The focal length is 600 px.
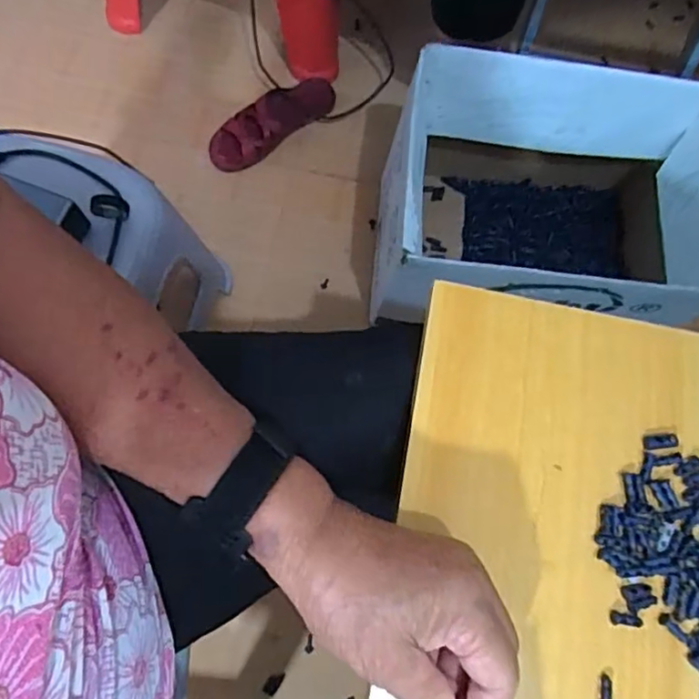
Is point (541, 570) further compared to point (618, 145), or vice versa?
point (618, 145)

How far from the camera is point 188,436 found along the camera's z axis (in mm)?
269

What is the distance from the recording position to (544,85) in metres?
0.738

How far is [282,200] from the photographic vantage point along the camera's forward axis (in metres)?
0.951

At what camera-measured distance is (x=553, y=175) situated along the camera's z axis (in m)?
0.939

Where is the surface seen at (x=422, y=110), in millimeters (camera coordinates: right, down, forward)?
(96, -317, 776)

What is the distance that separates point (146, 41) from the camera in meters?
0.991

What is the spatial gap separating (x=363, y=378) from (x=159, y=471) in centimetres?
15.0

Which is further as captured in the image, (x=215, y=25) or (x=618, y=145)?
(x=215, y=25)

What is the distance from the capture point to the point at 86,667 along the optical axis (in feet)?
0.849

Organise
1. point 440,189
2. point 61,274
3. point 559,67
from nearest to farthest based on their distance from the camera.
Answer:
point 61,274, point 559,67, point 440,189

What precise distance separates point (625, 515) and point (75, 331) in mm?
309

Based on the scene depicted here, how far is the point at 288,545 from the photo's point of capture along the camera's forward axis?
0.896ft

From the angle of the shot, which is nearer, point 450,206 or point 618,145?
point 618,145

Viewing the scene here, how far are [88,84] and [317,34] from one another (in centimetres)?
39.6

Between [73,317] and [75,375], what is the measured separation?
0.025 metres

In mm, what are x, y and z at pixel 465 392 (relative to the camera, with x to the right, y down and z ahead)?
(70, 25, 367)

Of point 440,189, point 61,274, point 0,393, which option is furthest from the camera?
point 440,189

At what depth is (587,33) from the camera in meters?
1.160

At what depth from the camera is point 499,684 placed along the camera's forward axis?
0.281 meters

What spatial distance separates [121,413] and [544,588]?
9.63 inches

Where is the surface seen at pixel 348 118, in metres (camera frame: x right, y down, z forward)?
(-0.002, -0.390, 0.984)

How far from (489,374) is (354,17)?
0.864 metres
